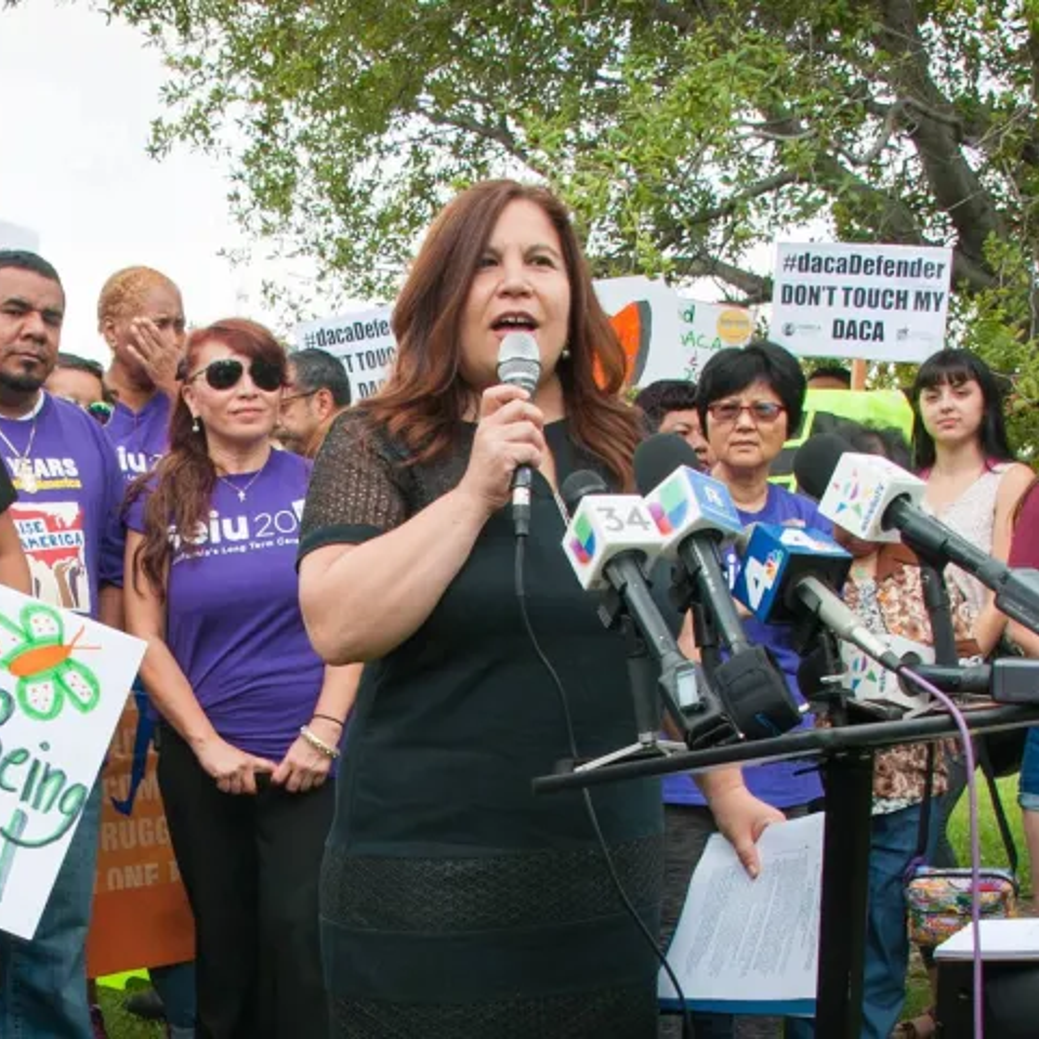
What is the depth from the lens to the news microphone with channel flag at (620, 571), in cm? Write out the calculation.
Edges: (671, 472), (706, 746)
True size across the line of sight ~ 33.1 cm
Size in the image = sqrt((706 - 671)**2 + (746 - 472)**2) = 276 px
Focal length ~ 1710 px
Depth = focal length * true size / size in the image = 1710 * 33.1 / 276 = 205.1 cm
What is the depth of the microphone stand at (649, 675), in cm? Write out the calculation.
Edges: (625, 554), (607, 767)
True size across the line of sight ~ 25.6 cm
Size in the image = sqrt((625 - 607)**2 + (767 - 554)**2) = 214 px
Depth = focal length * true size / size in the image = 1710 * 25.6 / 214 = 204.6 cm
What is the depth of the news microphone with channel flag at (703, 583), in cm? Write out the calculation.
Edges: (678, 438), (748, 739)
True size across the line of sight ~ 36.7 cm
Size in the image = sqrt((748 - 678)**2 + (739 - 438)**2) = 309 px
Depth = focal length * true size / size in the image = 1710 * 36.7 / 309 = 203.1 cm
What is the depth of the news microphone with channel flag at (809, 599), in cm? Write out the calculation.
Edges: (747, 531), (895, 663)
True size across the line of sight ~ 24.2 cm
Size in the image = sqrt((895 - 747)**2 + (663 - 531)**2) = 198 px
Depth = focal length * true size / size in the image = 1710 * 24.2 / 198 = 209.0 cm
